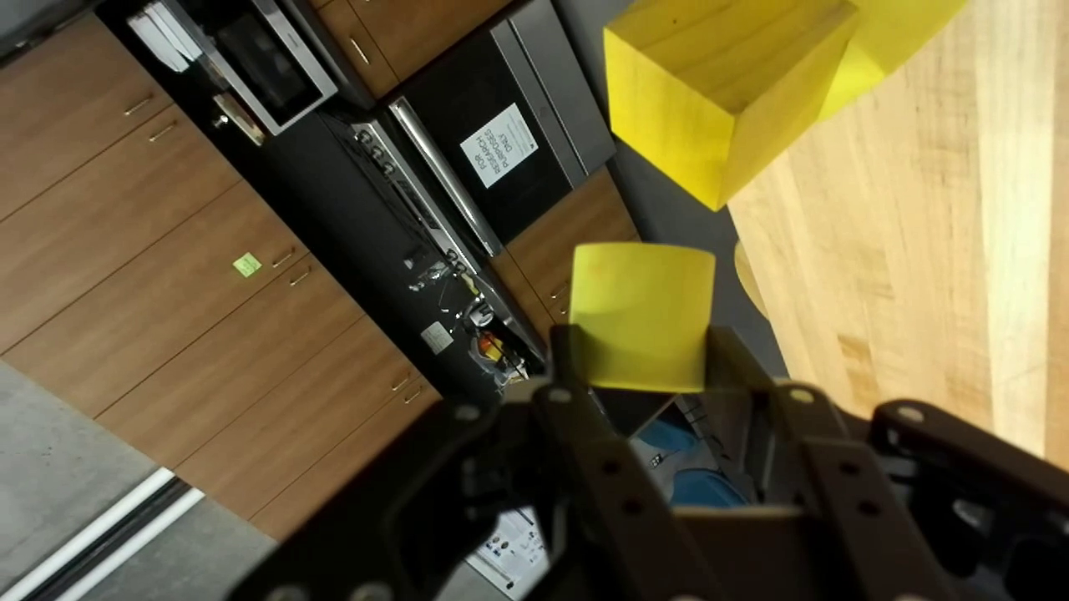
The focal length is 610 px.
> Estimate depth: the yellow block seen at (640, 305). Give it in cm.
15.5
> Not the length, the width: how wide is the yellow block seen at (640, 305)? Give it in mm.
36
